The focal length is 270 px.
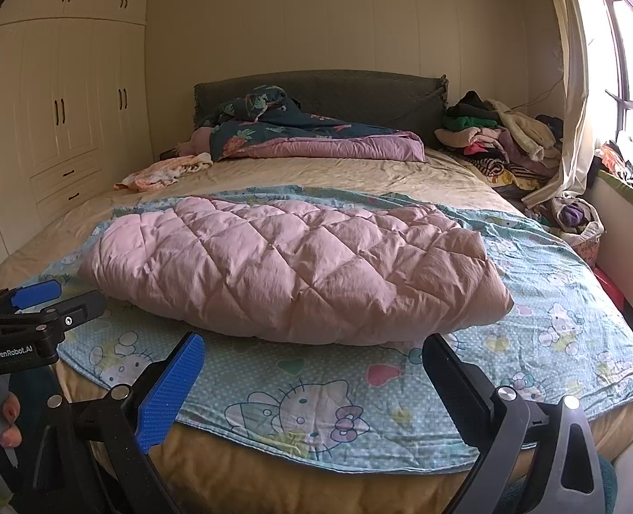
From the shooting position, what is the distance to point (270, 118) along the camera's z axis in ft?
5.05

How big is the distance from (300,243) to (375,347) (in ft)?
0.48

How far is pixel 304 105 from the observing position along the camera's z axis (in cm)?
191.8

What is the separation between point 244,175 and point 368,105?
53.85 inches

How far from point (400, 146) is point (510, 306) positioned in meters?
1.29

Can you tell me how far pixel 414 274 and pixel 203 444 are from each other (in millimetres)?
269

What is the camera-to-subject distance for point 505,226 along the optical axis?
1.971 ft

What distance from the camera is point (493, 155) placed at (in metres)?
1.40

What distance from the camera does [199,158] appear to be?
4.199ft

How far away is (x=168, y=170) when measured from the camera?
1.15m

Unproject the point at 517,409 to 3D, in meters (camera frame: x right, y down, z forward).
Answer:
(0.059, 0.045, 0.053)

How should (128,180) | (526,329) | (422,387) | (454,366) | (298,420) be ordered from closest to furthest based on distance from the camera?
(454,366) < (298,420) < (422,387) < (526,329) < (128,180)

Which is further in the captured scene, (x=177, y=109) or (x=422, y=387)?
(x=177, y=109)

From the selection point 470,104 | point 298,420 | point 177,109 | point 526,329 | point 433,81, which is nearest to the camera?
point 298,420

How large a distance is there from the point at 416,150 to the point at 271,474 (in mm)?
1477

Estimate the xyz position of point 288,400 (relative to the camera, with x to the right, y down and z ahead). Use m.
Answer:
(-0.027, 0.140, 0.237)

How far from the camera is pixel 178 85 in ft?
6.81

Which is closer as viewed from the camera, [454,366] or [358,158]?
[454,366]

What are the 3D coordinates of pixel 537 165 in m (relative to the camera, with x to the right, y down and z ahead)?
(1.468, -0.615, 1.272)

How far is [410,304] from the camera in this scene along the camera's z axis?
0.768 feet

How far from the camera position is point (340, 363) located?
273 millimetres

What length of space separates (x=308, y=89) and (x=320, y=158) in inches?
38.84

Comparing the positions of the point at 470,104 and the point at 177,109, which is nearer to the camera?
the point at 470,104
